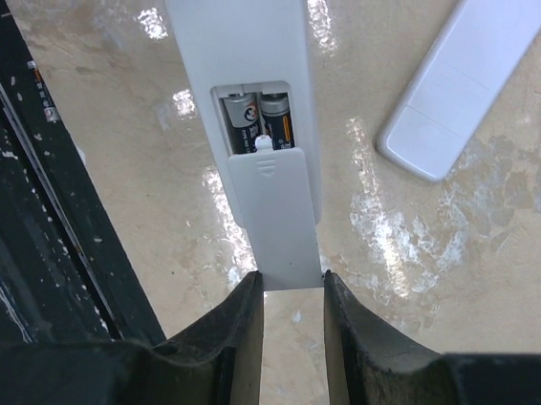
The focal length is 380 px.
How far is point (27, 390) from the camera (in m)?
0.032
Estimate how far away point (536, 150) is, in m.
0.269
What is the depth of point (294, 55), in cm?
9.7
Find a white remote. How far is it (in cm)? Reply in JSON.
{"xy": [486, 35], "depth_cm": 23.5}
